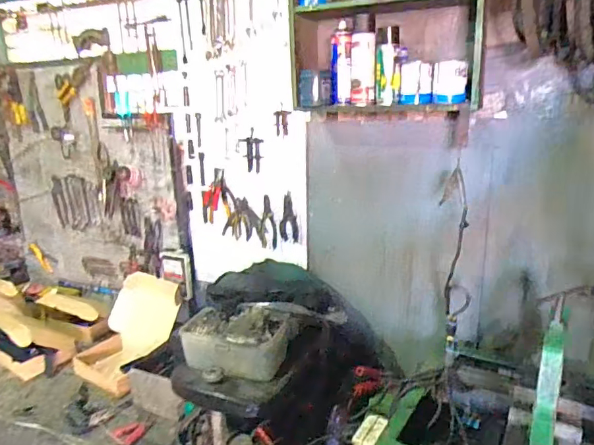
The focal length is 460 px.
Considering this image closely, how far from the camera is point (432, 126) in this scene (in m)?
1.283

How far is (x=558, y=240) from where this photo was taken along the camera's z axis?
1.262 meters

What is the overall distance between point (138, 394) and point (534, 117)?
1374 mm

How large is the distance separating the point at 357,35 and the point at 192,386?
98.4cm

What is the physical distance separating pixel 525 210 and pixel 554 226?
0.084 m

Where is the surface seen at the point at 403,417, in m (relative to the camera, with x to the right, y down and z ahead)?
(0.252, 0.460, 1.097)

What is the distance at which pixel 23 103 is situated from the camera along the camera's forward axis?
193.2 centimetres

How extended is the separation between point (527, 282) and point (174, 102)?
1.264 meters

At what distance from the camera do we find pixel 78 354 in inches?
61.60

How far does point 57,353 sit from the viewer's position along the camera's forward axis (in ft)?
5.059

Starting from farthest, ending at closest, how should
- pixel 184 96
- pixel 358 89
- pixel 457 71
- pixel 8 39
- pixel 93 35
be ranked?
1. pixel 8 39
2. pixel 93 35
3. pixel 184 96
4. pixel 358 89
5. pixel 457 71

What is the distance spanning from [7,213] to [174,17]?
4.020 feet

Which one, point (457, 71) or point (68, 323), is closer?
point (457, 71)

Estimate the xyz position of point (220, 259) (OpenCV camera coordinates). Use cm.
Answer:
(-27.2, 13.2, 163.6)

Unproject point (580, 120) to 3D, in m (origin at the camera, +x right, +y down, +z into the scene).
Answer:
(0.707, -0.256, 1.165)

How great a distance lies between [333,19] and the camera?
1.244 meters

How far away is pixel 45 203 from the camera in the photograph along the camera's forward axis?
6.714 ft

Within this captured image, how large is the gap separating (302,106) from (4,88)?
140.1cm

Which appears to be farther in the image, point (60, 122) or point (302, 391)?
point (60, 122)

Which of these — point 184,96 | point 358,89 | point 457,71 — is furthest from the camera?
point 184,96

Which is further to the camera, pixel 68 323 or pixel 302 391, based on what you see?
pixel 68 323

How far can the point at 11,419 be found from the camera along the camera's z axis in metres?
1.310

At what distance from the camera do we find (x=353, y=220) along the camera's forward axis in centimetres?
147.4
